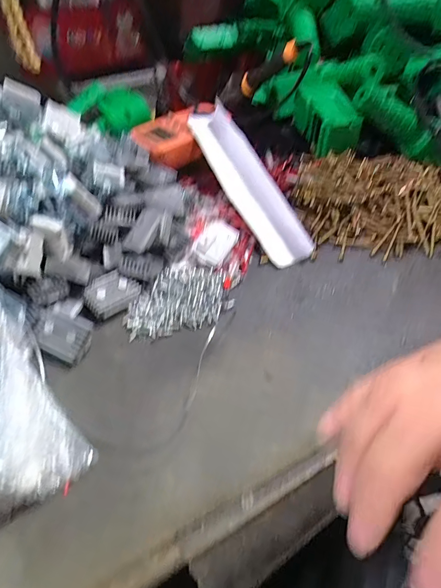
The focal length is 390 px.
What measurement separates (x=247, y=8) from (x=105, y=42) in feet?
0.975

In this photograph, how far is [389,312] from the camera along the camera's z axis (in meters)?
0.358

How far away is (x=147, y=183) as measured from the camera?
442 millimetres

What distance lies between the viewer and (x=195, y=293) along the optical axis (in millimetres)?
366

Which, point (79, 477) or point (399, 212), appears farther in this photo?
point (399, 212)

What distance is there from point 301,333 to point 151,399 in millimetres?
144

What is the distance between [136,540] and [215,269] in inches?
9.35

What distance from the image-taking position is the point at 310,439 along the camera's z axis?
0.275 metres

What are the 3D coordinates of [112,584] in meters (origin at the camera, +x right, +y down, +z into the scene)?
(-0.062, 0.167, 0.221)

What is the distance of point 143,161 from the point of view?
43.8cm

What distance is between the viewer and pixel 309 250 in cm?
41.4

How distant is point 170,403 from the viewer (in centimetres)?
29.6

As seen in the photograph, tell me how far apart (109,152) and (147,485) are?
13.09 inches

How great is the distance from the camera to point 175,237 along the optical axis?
0.403m

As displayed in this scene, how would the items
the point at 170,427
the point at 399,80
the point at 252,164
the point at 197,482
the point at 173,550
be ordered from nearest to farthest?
the point at 173,550
the point at 197,482
the point at 170,427
the point at 252,164
the point at 399,80

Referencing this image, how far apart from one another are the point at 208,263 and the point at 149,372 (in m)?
0.131

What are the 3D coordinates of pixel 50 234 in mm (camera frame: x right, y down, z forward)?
(-154, -54, 350)

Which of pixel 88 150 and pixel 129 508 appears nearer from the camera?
pixel 129 508

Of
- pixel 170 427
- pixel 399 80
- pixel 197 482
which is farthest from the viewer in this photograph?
pixel 399 80

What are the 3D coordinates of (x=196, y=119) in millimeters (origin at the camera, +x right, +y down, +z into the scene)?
(-30, -217, 479)

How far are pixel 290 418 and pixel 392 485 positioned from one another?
0.515ft

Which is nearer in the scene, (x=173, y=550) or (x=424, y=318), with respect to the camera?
(x=173, y=550)

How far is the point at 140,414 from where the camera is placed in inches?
11.37
